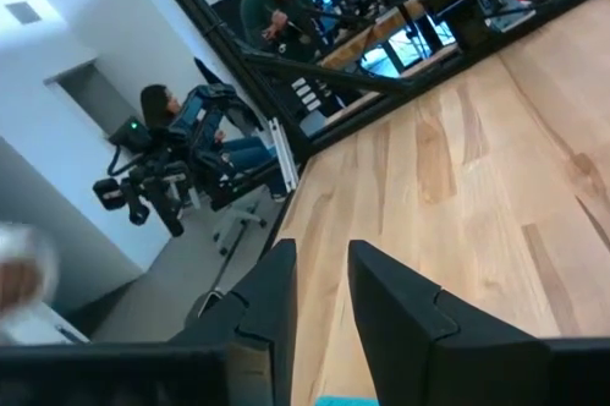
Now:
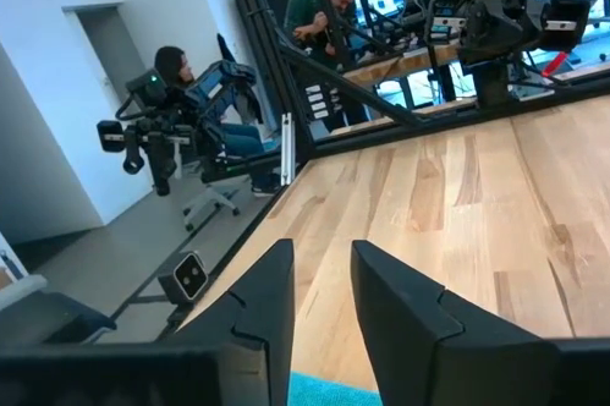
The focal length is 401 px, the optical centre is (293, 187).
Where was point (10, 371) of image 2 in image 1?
on the gripper
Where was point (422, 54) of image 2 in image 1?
[394, 14]
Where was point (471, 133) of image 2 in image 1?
[462, 82]
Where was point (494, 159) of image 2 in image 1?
[492, 102]
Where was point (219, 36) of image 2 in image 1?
[196, 60]
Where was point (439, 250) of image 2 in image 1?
[458, 218]
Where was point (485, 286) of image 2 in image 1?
[516, 246]
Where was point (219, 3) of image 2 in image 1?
[187, 28]
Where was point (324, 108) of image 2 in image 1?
[315, 98]
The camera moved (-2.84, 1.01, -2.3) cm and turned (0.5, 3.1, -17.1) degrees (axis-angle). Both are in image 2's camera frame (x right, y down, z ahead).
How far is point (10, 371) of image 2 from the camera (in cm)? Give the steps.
Same point in image 1: it moves with the camera, so can't triangulate
Estimated depth ≈ 3.5 cm
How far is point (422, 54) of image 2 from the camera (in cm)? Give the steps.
Same point in image 1: (394, 14)
Lens distortion: small
Corrected for the turn = (394, 14) rotated by (-0.5, -3.1, 17.1) degrees = (416, 54)
Shift in x = 416 − 422 = -6 px, too small to triangulate
Estimated depth ≈ 158.7 cm
